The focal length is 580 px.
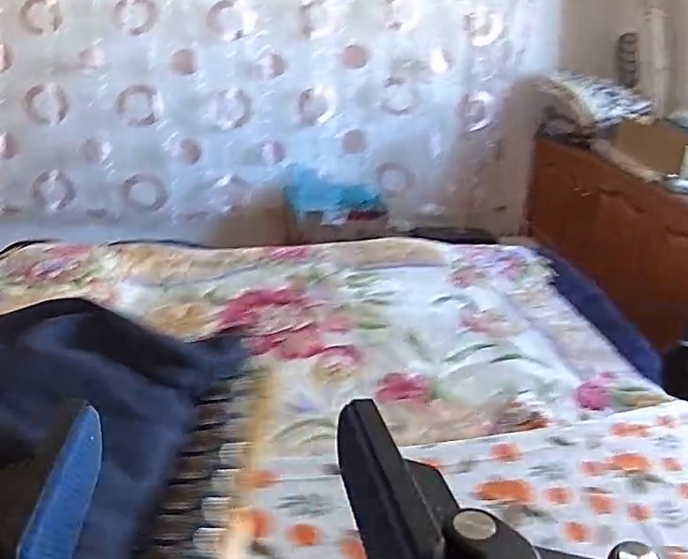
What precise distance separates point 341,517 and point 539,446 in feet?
0.618

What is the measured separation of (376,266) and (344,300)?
0.653 ft

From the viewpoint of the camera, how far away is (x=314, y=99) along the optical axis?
1971mm

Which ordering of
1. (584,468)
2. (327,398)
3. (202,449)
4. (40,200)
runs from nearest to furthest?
(202,449)
(584,468)
(327,398)
(40,200)

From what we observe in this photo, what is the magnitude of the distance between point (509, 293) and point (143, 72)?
1340 millimetres

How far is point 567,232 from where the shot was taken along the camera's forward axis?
6.929 feet

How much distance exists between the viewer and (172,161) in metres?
1.906

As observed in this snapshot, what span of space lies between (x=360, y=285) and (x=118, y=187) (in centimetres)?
106.0

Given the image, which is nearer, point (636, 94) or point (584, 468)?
point (584, 468)

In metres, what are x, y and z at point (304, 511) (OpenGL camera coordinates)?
(-0.022, -0.155, -0.366)

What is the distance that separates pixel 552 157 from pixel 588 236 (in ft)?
1.192

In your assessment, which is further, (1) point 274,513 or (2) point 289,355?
(2) point 289,355

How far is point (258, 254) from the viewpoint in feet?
4.529

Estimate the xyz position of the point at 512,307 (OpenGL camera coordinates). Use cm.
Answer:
(39.0, -6.3, -129.0)

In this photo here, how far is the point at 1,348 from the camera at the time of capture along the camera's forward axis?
0.261 metres

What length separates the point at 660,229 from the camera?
1.649 meters

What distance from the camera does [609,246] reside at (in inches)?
74.34

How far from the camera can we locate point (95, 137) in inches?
70.71

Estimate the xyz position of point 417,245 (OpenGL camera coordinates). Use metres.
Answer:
(0.196, 0.088, -1.534)

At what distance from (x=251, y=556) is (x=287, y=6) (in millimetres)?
1849

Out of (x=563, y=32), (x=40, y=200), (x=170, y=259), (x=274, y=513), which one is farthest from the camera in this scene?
(x=563, y=32)

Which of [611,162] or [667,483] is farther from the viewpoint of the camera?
[611,162]

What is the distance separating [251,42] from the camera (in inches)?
71.91
